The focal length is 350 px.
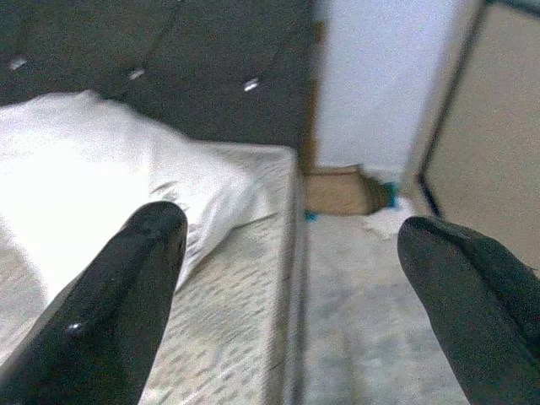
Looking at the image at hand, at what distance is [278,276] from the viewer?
0.566 metres

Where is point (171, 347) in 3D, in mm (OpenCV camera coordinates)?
(-134, 194, 456)

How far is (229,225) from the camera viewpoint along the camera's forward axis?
0.609 meters

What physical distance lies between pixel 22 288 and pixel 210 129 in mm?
507

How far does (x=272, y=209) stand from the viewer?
27.34 inches

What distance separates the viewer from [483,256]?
7.1 cm

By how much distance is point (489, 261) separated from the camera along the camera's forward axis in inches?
2.74

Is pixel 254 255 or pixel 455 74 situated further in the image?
pixel 455 74

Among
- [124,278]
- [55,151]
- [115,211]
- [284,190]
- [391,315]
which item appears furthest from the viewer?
[391,315]

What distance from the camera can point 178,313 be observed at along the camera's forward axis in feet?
1.638

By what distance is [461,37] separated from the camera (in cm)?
94.7

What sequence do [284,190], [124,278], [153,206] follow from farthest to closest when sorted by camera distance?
[284,190], [153,206], [124,278]

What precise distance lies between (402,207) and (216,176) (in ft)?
2.758

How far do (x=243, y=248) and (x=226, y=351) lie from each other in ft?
0.637

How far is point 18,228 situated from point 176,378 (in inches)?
14.56

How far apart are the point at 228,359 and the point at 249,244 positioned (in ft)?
0.716

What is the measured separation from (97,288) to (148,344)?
0.020 meters

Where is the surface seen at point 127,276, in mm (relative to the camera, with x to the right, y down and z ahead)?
(-28, 14, 66)

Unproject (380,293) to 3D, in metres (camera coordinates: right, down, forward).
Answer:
(0.304, 0.253, 0.954)

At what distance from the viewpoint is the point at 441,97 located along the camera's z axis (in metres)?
1.047

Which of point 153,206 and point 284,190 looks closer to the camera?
point 153,206

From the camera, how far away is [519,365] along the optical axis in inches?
2.38

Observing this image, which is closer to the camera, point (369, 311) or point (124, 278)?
point (124, 278)
